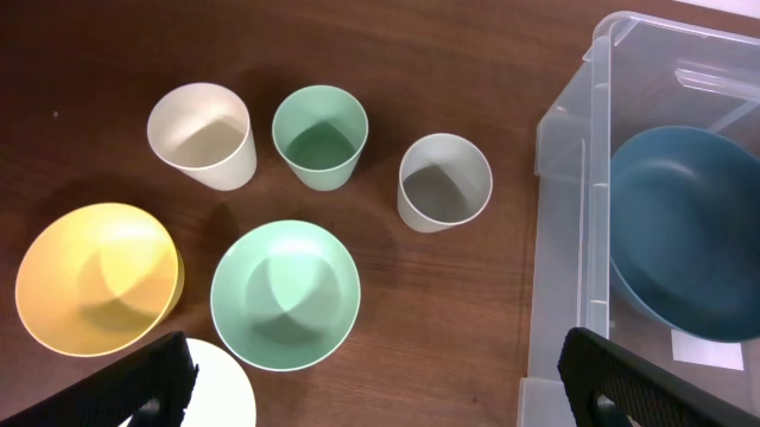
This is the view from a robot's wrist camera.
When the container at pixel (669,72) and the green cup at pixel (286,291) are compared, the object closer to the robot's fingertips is the green cup.
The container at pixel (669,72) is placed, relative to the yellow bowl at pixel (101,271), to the right in this shot.
